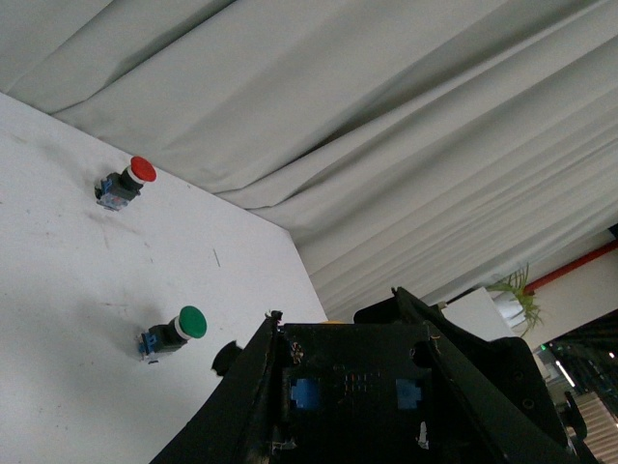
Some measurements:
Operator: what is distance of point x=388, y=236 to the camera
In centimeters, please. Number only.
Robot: 108.7
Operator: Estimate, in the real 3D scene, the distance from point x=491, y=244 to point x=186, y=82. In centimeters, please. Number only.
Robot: 134.3
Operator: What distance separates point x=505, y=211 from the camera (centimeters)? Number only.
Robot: 127.2
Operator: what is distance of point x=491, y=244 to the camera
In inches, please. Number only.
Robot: 59.1
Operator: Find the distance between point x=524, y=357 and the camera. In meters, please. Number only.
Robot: 0.195
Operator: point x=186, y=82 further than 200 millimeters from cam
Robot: yes
